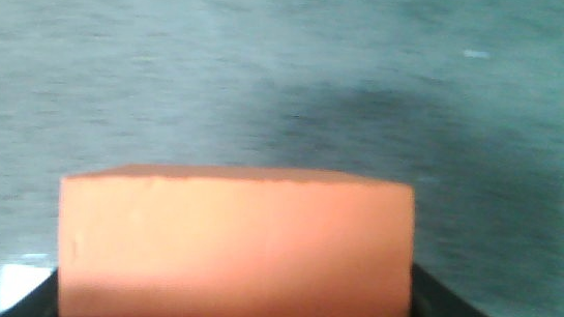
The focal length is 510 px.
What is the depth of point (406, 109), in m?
0.206
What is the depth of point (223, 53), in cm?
21.7
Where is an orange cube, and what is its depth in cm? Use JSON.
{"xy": [208, 278], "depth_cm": 8.1}
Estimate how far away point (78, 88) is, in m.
0.223
